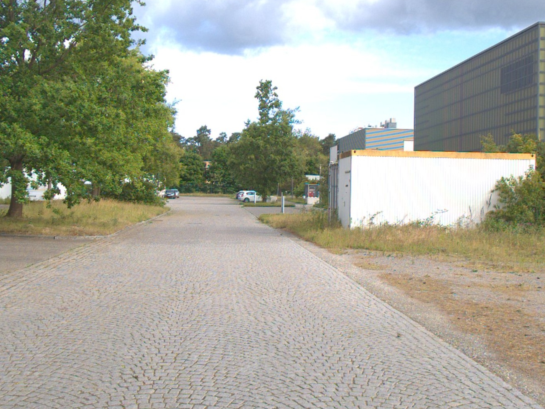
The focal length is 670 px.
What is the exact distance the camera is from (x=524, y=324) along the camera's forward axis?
8275 millimetres

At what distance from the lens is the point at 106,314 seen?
27.1ft

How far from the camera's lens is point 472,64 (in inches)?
1820

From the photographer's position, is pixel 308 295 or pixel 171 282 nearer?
pixel 308 295

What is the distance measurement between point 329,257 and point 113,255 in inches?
205

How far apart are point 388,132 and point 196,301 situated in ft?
238

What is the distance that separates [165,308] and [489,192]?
53.1 ft

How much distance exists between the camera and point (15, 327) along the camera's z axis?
7.47 metres

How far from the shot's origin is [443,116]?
171ft

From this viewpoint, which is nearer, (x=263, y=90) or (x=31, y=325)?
(x=31, y=325)

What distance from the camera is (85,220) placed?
83.0ft

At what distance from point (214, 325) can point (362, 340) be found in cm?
170

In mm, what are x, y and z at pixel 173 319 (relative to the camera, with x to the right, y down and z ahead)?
(-1193, 1313, 8014)

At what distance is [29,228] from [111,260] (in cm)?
734

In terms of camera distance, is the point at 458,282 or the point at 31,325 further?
the point at 458,282

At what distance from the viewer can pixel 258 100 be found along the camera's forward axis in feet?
255

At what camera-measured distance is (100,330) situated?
7.35 m

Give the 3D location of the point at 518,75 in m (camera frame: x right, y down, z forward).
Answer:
(14.25, -7.16, 39.40)

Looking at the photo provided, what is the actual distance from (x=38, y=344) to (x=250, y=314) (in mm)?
2729

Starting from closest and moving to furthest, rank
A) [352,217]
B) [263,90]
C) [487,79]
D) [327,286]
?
[327,286], [352,217], [487,79], [263,90]

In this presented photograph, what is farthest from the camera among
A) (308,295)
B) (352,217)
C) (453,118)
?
(453,118)

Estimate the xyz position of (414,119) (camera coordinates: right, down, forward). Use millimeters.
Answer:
(12537, -7100, 59567)

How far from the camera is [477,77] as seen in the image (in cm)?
4541
